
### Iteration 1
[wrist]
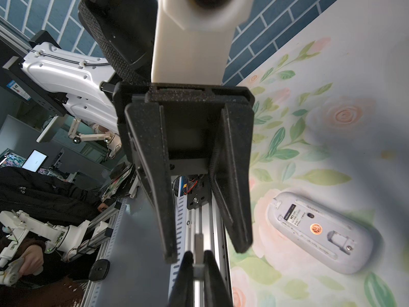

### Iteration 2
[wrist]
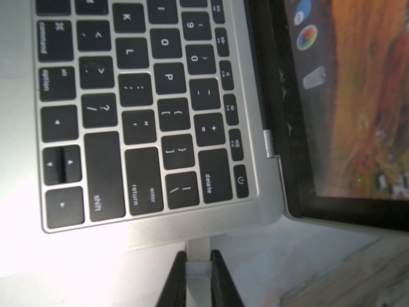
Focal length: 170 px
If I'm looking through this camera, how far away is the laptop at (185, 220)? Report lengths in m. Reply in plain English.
Estimated at 0.086 metres.
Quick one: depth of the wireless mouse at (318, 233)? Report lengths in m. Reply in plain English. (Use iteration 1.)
I'd say 0.213 metres.
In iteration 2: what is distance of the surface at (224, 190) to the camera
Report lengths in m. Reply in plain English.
Around 0.094 metres.
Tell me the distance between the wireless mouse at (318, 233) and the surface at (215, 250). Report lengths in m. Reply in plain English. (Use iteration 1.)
0.170 metres
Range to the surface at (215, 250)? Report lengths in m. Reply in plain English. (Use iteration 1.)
Looks like 0.312 metres.
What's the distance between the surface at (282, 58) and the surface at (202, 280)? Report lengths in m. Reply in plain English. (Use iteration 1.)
Around 0.551 metres, point to point.
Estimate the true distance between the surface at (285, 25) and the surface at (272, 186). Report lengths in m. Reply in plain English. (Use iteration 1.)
Straight line: 0.476 metres.
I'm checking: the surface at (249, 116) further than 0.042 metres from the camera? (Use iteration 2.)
Yes
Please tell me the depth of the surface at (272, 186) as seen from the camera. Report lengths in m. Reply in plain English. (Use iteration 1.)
0.310 metres.
